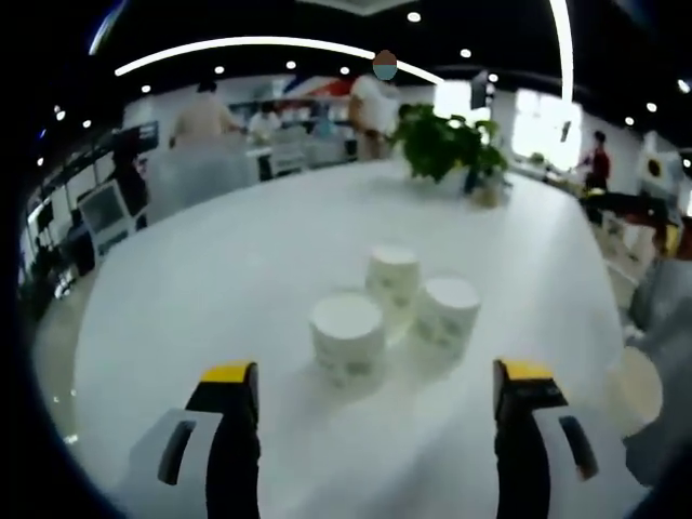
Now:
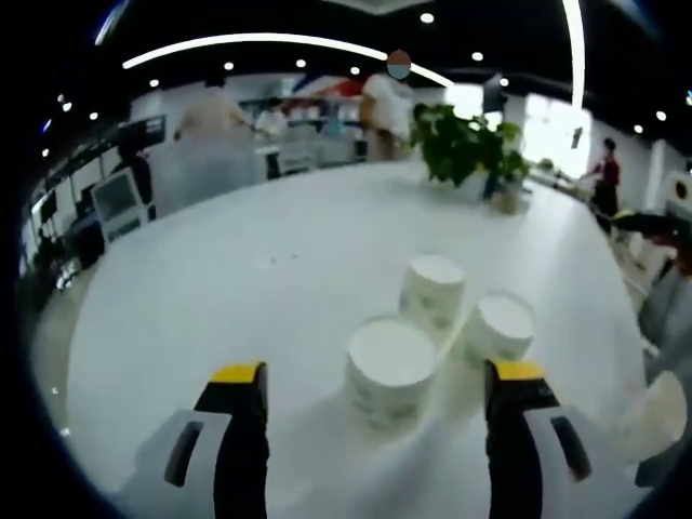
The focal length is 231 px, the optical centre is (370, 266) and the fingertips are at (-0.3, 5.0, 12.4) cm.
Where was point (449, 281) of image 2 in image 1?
[402, 262]
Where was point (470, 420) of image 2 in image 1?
[429, 390]
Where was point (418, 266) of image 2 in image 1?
[379, 252]
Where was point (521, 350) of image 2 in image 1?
[469, 323]
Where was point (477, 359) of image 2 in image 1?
[429, 334]
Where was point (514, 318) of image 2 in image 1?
[458, 291]
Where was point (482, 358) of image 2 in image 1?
[436, 336]
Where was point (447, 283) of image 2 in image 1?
[400, 264]
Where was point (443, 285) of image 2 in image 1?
[398, 266]
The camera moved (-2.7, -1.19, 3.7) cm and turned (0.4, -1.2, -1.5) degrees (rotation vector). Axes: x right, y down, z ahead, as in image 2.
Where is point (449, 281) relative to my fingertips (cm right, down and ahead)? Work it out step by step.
Match in image 1: (402, 262)
Lens distortion: small
Without the rotation = (402, 262) rotated by (-0.4, 1.2, 1.5) degrees = (407, 265)
Shift in x = 407 − 449 = -42 px
Pixels from centre = 407 − 370 = 37 px
Depth = (focal length × move right − pixels from centre × move ahead) ÷ shift = (231 × (-2.7) − 37 × 3.7) ÷ (-42) = (-623.7 − 136.9) ÷ (-42) = -760.6 ÷ (-42) = 18.1 cm
Right of the camera ≈ 6.5 cm
Down from the camera ≈ 1.3 cm
Offset = (right, down, depth) − fingertips = (6.5, 1.3, 18.1) − (-0.3, 5.0, 12.4) = (6.8, -3.7, 5.7) cm
Is that point where the fingertips would close? no
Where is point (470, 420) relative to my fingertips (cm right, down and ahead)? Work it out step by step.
Match in image 1: (429, 390)
Lens distortion: too large to triangulate
Depth ≈ 14.9 cm
Right of the camera ≈ 8.5 cm
Down from the camera ≈ 13.0 cm
Offset = (right, down, depth) − fingertips = (8.5, 13.0, 14.9) − (-0.3, 5.0, 12.4) = (8.8, 8.0, 2.5) cm
Is that point where the fingertips would close? no
